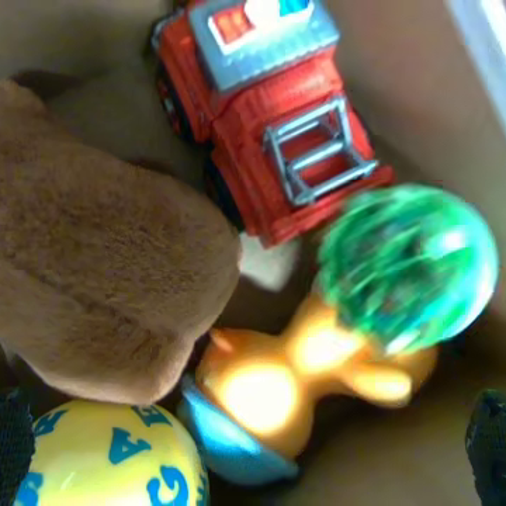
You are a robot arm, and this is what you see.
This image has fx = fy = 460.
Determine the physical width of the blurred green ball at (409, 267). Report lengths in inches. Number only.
1.9
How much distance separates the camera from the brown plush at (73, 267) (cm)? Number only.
11.5
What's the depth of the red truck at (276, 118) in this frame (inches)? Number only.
5.5
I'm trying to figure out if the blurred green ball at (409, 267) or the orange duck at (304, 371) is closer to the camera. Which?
blurred green ball
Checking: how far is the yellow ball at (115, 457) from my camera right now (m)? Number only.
0.124
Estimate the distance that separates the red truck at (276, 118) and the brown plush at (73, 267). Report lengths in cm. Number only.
7.3
